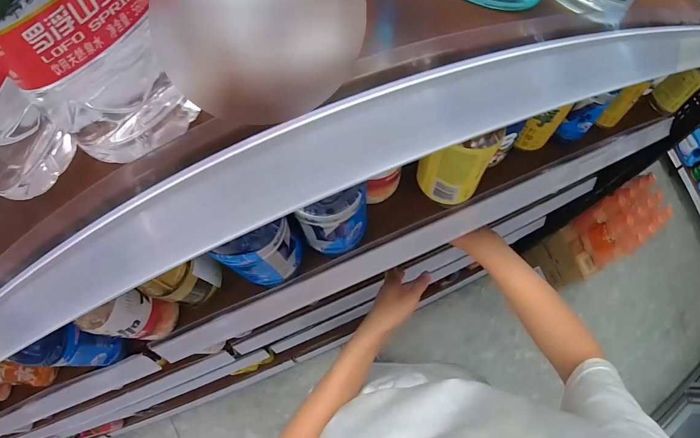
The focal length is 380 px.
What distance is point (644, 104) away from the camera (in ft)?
1.55

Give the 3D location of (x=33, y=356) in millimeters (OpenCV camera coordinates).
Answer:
(-295, 117, 239)

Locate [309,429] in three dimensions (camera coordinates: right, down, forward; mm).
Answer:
(-47, 245, 389)

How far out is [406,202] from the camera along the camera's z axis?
567 millimetres

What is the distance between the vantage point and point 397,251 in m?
0.42

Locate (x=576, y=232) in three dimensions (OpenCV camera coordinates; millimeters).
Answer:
(682, 23, 987)

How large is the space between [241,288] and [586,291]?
1.48 meters

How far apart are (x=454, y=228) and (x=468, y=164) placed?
0.13m

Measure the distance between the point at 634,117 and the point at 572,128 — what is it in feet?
0.67

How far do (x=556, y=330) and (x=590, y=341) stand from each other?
1.99 inches

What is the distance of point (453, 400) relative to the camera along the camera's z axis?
328mm

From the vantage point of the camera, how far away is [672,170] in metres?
1.44

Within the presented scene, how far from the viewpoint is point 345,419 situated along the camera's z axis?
0.33m

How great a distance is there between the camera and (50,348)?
0.25 meters

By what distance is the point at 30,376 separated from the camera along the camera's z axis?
0.30 m

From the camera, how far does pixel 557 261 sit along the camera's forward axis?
1086mm
